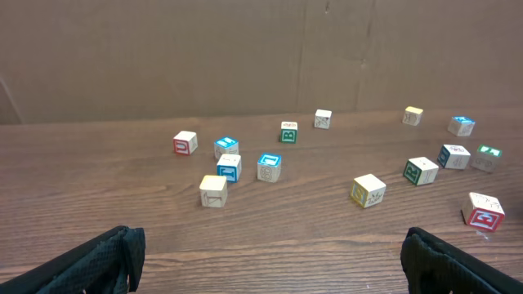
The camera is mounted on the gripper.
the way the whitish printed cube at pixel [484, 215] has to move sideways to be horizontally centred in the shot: left.
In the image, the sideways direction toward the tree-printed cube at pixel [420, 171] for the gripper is right.
